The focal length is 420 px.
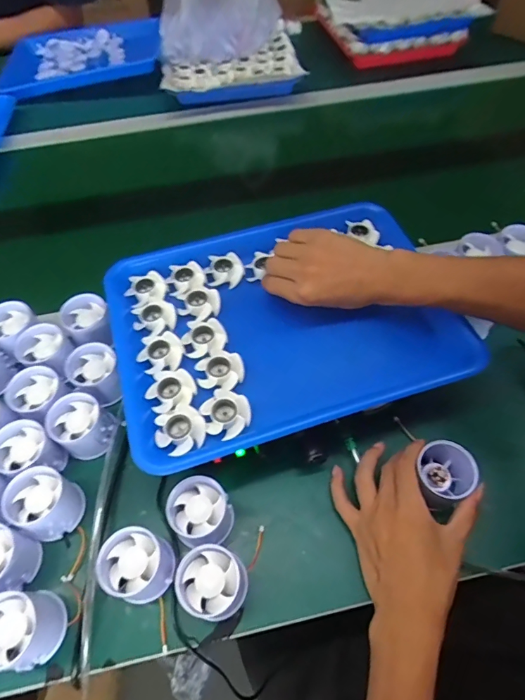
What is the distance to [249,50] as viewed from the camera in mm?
847

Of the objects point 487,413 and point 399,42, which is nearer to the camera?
point 487,413

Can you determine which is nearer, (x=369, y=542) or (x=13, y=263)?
(x=369, y=542)

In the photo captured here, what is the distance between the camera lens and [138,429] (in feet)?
1.23

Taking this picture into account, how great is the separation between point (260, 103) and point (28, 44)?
0.57 m

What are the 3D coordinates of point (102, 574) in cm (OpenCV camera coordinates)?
(-13.1, 18.4, 34.7)

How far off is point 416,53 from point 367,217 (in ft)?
2.26

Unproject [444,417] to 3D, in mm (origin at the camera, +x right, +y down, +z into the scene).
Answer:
(198, 73, 461)

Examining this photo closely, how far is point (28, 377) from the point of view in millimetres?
447

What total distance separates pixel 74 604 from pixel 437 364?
40.5 centimetres

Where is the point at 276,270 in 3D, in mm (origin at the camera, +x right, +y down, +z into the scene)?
(13, -78, 416)

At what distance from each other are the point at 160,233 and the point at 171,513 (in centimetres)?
51.0

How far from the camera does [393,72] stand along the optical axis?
0.94 metres

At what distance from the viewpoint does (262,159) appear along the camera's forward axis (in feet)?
3.52

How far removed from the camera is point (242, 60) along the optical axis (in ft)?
2.79

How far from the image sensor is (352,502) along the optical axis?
40.0cm

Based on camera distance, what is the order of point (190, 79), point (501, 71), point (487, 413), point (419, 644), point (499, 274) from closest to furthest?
point (419, 644)
point (499, 274)
point (487, 413)
point (190, 79)
point (501, 71)

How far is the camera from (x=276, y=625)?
0.37 metres

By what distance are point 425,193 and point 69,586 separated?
921 mm

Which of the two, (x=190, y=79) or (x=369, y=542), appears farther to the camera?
(x=190, y=79)

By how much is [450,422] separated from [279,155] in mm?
837

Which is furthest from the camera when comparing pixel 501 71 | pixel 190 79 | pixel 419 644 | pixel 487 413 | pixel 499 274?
pixel 501 71

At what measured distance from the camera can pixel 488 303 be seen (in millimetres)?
364
